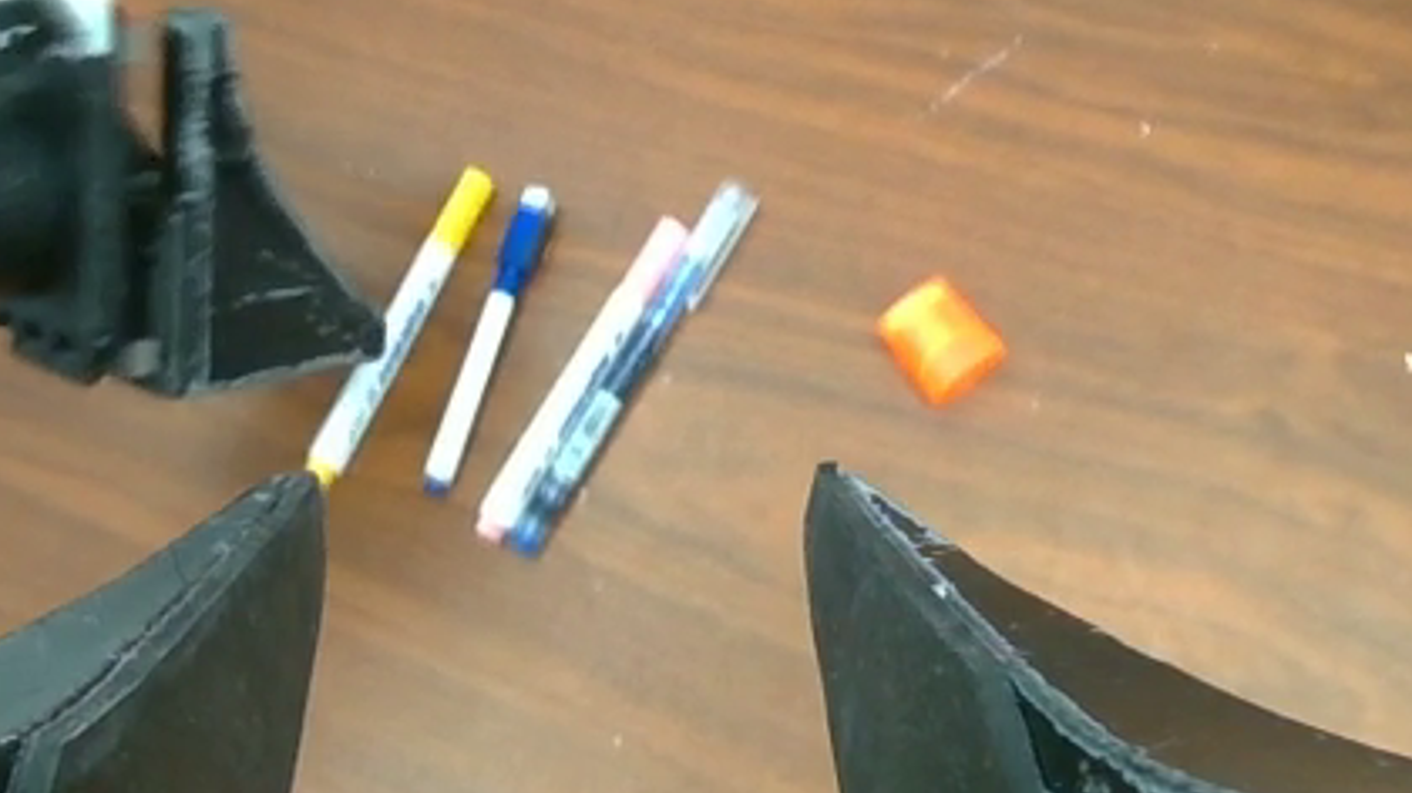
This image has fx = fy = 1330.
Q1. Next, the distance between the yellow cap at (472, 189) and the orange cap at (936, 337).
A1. approx. 16.9 cm

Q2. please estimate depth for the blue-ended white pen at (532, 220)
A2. approx. 45.5 cm

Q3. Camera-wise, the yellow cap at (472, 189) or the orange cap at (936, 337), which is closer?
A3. the orange cap

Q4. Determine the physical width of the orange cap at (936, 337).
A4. approx. 3.4 cm

